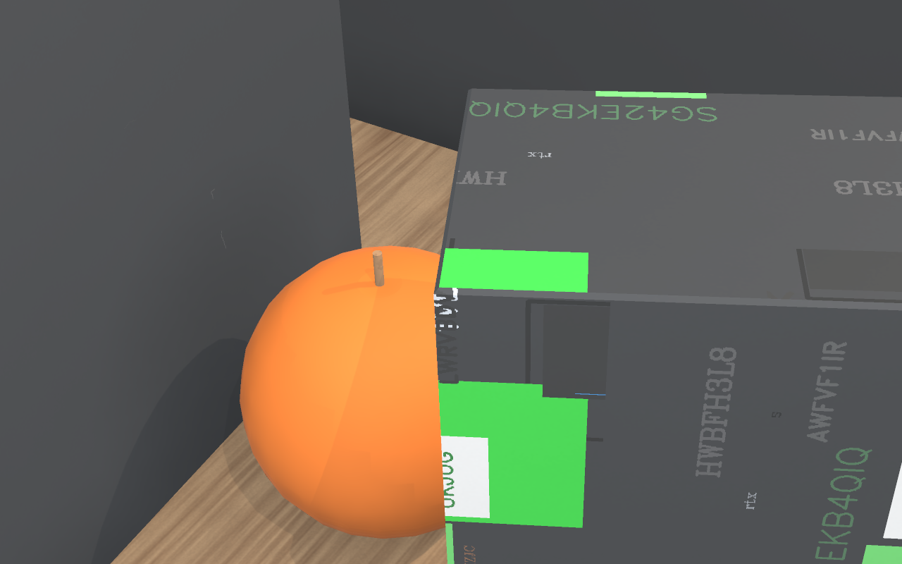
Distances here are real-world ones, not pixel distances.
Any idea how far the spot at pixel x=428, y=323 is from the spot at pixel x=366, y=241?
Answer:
158mm.
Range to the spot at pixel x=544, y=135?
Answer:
248mm.
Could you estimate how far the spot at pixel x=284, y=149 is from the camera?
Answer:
403mm.
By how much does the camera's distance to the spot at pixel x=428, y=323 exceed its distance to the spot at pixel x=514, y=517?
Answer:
102mm.
